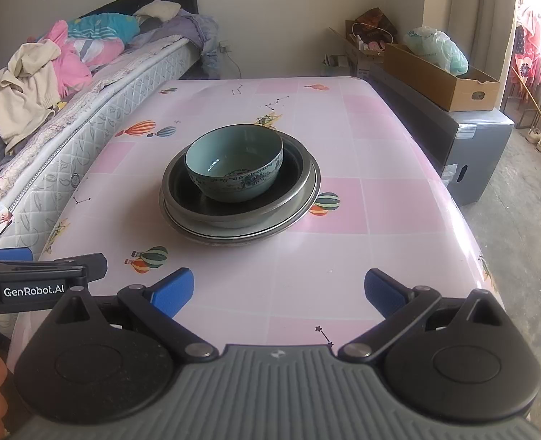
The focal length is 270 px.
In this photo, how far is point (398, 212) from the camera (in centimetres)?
31.1

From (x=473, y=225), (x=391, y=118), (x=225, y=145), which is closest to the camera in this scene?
(x=225, y=145)

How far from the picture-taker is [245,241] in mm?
263

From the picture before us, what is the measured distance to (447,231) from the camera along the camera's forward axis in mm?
281

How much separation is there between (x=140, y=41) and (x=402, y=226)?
1675 millimetres

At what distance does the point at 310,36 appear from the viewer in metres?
1.582

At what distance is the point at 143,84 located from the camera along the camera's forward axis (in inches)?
39.06

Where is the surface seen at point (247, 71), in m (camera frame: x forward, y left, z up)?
(1.832, 0.180, 1.126)

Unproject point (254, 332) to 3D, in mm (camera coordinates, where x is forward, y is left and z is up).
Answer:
(234, 15, -104)

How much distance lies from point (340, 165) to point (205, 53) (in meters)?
1.515

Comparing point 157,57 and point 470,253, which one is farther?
point 157,57

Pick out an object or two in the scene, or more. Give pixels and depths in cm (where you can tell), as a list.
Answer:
- pink table [382, 203]: 32.3 cm
- metal bowl [300, 183]: 27.0 cm
- grey cabinet [472, 146]: 68.1 cm
- metal plate [219, 238]: 26.2 cm
- teal ceramic bowl [235, 169]

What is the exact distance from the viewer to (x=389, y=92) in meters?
0.915

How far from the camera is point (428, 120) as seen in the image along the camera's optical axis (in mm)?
744

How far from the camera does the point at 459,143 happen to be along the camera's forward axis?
660mm

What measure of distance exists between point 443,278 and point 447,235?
6.2 cm

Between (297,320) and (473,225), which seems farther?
(473,225)

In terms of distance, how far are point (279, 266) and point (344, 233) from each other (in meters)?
0.084
